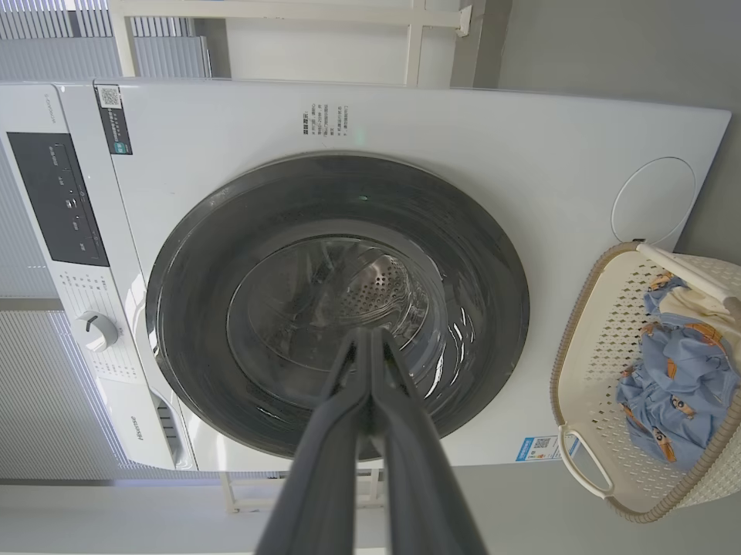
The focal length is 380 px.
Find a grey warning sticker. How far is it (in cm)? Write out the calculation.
Pixel: (106, 91)
Opposite edges: (106, 85), (121, 154)
Size in pixels = sqrt((121 - 106)**2 + (154 - 85)**2) = 71 px
Actual size ~ 6.4 cm
Depth = focal length * actual size / size in pixels = 380 * 6.4 / 71 = 34.3 cm
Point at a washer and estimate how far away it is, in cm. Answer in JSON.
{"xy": [268, 214], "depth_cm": 37.7}
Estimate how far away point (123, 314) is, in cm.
47.9
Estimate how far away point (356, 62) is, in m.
1.083
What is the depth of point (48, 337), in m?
1.320
